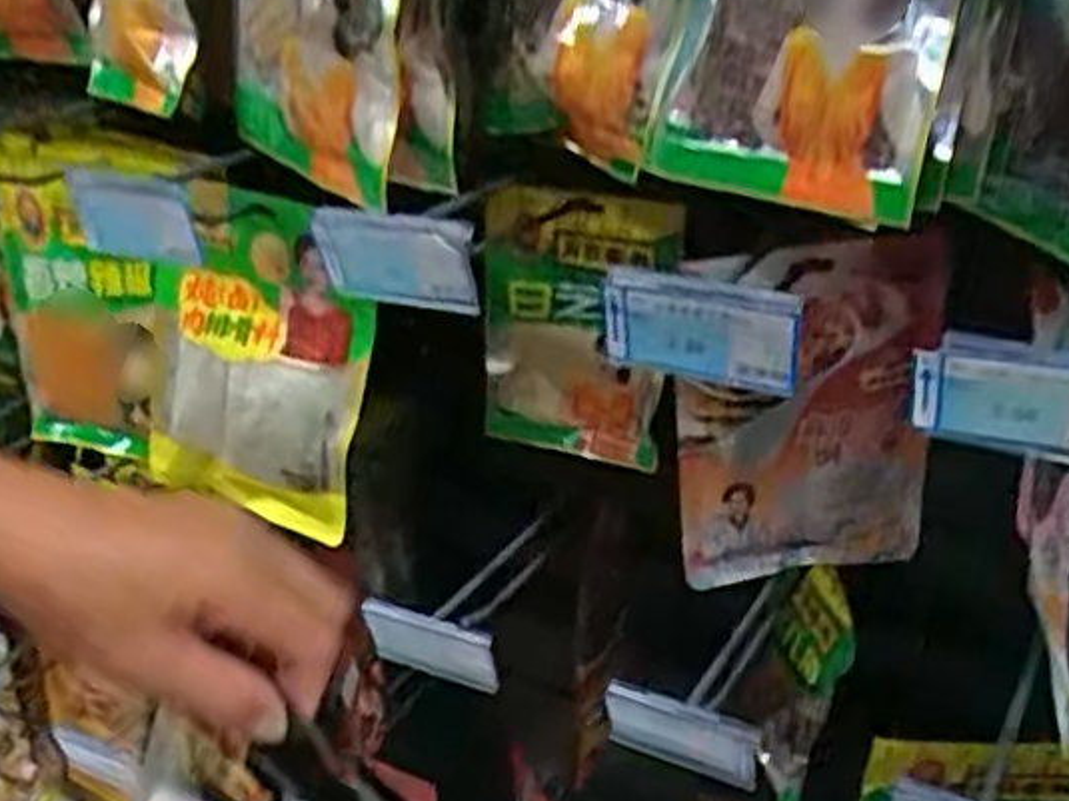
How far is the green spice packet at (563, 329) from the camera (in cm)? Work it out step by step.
Edge pixels: (586, 191), (586, 461)
Actual size: about 17.2 cm
Apparent size = 461 - 191 = 270 px
Focal length: about 1160 px
Distance from the camera = focal length * actual size / apparent size = 1160 * 17.2 / 270 = 73.9 cm
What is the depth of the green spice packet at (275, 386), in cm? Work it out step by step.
Edge pixels: (282, 197), (235, 505)
Actual size: about 19.7 cm
Apparent size = sqrt((282 - 235)^2 + (505 - 197)^2) = 312 px
Distance from the camera = focal length * actual size / apparent size = 1160 * 19.7 / 312 = 73.2 cm
